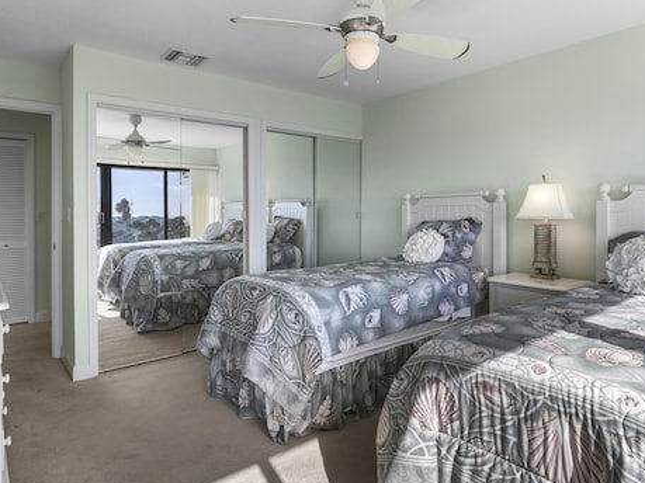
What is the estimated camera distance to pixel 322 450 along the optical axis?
238 cm

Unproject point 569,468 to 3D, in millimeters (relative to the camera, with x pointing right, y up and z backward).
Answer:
(661, -607, -1147)

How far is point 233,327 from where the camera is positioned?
9.38 feet

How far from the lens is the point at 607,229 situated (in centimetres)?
283

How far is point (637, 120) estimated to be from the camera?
9.12 feet

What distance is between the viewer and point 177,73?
3876 millimetres

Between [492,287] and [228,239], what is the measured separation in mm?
2362

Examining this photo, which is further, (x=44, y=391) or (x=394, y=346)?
(x=44, y=391)

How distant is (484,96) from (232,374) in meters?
2.99

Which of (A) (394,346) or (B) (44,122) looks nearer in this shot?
(A) (394,346)

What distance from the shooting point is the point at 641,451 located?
993mm

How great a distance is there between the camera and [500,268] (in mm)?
3577

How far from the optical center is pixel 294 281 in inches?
111

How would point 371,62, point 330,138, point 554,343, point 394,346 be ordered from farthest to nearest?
point 330,138 → point 394,346 → point 371,62 → point 554,343

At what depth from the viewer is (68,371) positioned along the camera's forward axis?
3711 millimetres

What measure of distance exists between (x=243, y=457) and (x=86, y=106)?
2717 millimetres

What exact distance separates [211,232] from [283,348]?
1971 millimetres

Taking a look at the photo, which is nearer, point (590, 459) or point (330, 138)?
point (590, 459)

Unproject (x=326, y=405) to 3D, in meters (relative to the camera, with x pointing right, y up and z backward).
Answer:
(0.03, -0.92, -2.57)

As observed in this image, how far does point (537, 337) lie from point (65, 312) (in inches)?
149

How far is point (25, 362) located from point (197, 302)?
1.41 metres

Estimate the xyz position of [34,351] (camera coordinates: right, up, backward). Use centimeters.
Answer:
(-251, -97, -429)

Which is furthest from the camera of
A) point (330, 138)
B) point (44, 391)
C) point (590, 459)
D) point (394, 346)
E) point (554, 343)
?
point (330, 138)
